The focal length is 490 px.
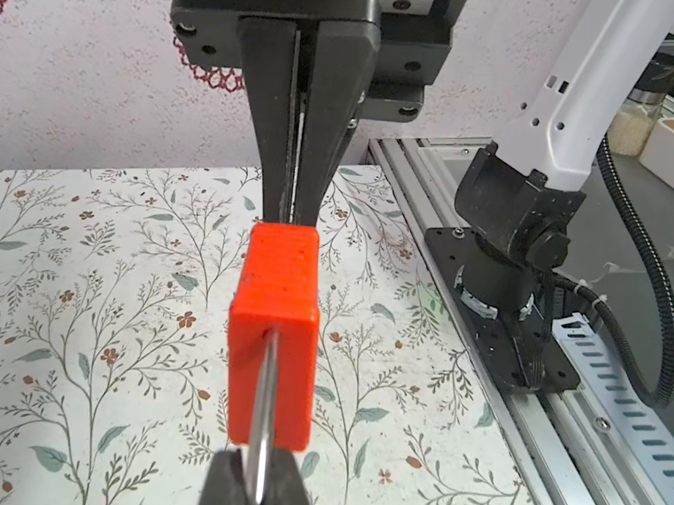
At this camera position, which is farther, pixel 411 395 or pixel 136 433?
pixel 411 395

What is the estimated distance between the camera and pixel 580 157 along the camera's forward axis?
0.41 meters

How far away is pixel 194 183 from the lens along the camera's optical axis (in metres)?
0.62

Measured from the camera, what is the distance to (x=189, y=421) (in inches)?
15.52

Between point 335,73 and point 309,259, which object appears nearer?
point 309,259

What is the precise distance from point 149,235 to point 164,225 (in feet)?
0.08

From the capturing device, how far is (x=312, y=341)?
111 millimetres

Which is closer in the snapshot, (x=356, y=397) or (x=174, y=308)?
(x=356, y=397)

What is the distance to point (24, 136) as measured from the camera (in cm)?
64.3

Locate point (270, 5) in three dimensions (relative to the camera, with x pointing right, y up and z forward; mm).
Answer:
(-22, 77, 155)

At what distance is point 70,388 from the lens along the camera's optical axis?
0.40 metres

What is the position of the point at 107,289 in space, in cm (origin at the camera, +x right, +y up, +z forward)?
(-23.5, -3.6, 47.6)

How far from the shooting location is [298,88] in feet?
0.57

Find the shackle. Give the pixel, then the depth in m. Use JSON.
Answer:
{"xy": [265, 406], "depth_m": 0.096}

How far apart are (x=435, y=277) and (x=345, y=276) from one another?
0.10m

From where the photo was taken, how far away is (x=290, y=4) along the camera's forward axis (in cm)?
15.6

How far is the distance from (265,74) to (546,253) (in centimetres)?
34.5

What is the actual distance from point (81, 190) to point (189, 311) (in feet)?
0.82
